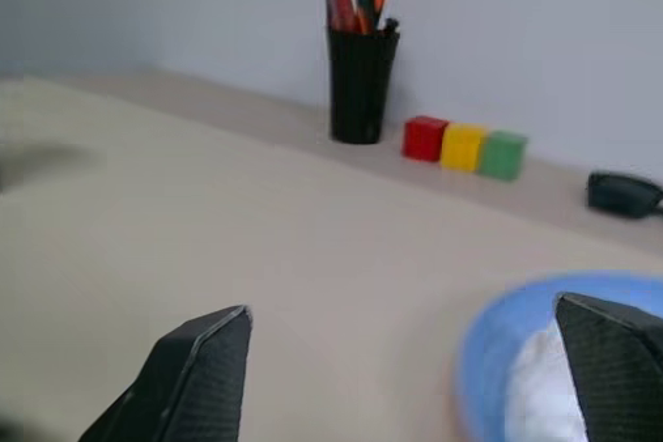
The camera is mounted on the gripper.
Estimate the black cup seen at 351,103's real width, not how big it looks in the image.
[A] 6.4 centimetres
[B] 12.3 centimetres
[A]

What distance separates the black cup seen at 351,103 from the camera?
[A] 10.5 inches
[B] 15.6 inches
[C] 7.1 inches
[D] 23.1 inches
[D]

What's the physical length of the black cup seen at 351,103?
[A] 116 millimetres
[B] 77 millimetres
[A]

